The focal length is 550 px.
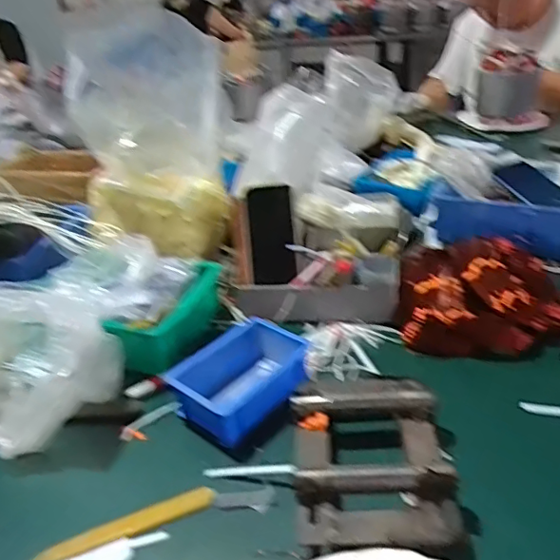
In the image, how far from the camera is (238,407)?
595mm

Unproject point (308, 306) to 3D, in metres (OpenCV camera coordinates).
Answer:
(0.040, 0.037, 0.782)

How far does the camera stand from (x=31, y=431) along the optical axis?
1.924 feet

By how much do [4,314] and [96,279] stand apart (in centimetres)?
14.4

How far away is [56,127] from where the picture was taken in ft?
4.342

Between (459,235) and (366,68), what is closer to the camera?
(459,235)

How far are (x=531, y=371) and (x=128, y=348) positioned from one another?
18.44 inches

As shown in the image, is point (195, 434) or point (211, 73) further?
point (211, 73)

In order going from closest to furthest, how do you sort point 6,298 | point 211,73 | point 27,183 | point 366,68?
point 6,298
point 211,73
point 27,183
point 366,68

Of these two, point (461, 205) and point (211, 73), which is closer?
point (211, 73)

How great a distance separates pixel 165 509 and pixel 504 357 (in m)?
0.429

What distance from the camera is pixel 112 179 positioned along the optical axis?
90.1 centimetres

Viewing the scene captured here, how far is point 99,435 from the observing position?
618 millimetres

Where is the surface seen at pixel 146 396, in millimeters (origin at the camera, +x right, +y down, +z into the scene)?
(-158, 138, 661)

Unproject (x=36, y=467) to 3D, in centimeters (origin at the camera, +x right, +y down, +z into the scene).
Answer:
(-25.5, 19.6, 58.4)

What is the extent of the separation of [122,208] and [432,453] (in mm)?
618

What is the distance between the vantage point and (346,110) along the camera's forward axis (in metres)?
1.286

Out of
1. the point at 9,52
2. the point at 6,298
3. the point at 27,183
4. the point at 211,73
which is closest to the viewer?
the point at 6,298

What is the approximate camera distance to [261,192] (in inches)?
30.37

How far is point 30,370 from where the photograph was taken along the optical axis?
727 mm

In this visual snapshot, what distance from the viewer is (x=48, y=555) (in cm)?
49.2

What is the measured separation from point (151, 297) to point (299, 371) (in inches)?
8.14

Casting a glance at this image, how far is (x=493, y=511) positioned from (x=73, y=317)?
0.457 metres
